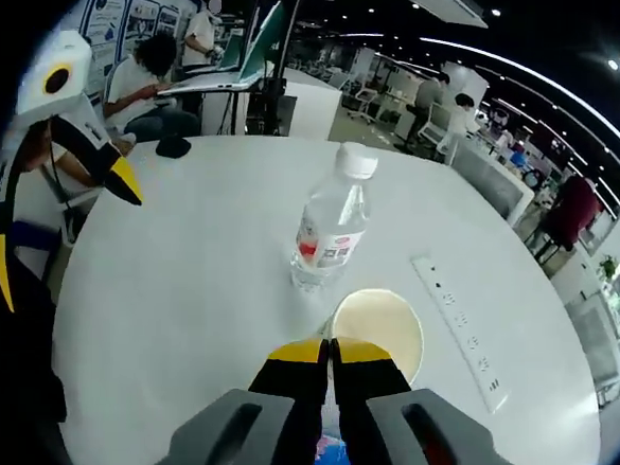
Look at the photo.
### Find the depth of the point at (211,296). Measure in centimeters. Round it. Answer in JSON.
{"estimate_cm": 24}

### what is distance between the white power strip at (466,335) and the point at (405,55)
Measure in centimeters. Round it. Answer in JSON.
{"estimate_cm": 572}

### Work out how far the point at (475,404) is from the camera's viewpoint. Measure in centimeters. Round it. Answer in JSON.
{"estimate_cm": 18}

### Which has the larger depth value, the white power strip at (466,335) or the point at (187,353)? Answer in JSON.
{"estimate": "white power strip at (466,335)"}

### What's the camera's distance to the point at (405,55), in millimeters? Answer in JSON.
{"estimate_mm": 3612}

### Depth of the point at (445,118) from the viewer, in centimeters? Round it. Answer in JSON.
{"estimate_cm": 220}

